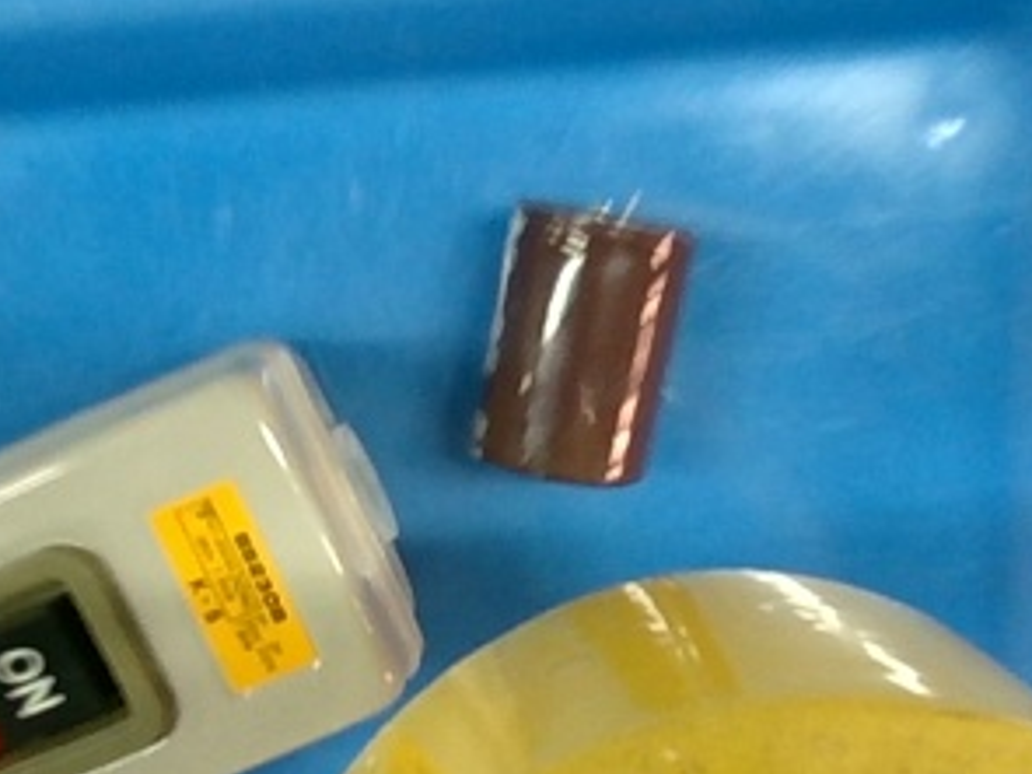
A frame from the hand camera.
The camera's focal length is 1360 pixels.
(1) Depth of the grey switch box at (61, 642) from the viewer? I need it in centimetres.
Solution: Depth: 20.0 centimetres.
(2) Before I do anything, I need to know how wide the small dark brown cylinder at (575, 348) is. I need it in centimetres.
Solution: Somewhere near 2.8 centimetres.
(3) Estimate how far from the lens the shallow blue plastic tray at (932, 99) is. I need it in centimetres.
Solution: Roughly 22.5 centimetres.
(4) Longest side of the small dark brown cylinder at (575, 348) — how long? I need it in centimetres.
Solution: My estimate is 4.4 centimetres.
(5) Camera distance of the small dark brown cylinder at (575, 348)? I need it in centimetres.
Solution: Roughly 21.5 centimetres from the viewpoint.
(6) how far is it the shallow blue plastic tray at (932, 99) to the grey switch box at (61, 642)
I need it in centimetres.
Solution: The distance is about 16.7 centimetres.
